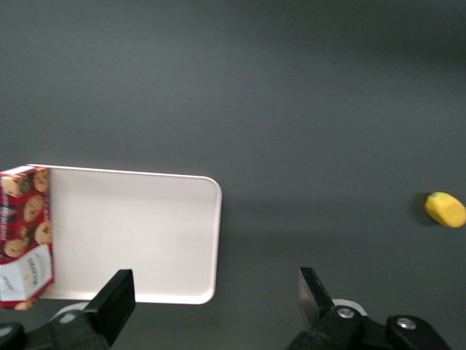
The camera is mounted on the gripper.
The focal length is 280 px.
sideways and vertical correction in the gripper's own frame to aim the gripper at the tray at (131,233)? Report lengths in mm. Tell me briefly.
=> Go 183 mm to the left and 113 mm down.
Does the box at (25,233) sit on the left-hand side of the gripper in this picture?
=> yes
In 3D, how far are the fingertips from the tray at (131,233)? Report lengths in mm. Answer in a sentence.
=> Distance from the claw tips to the tray at (131,233) is estimated at 420 mm.
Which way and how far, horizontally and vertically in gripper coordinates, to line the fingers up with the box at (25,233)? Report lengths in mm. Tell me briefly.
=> Move 329 mm to the left and 86 mm down.
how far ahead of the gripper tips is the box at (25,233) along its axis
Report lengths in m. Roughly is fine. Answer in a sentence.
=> The axial distance from the jaws to the box at (25,233) is 0.29 m.
